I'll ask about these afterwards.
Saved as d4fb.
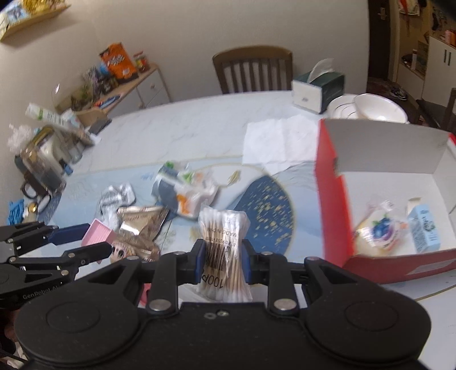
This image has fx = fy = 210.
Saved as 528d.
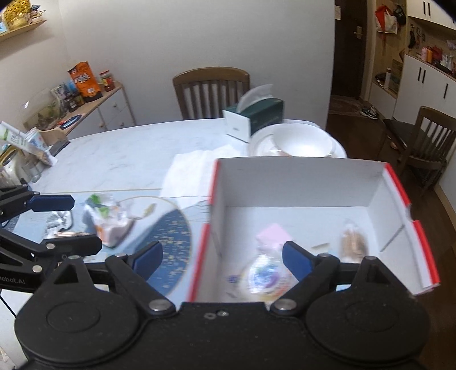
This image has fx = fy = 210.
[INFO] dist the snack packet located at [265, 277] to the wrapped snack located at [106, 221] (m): 0.273
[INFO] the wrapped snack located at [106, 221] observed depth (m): 0.327
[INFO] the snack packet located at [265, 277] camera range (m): 0.237
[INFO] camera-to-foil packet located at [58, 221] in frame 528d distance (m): 0.380
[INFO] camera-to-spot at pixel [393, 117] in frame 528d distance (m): 1.737
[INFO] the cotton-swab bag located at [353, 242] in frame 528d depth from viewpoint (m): 0.265
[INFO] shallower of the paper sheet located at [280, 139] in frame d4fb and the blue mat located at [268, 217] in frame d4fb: blue mat
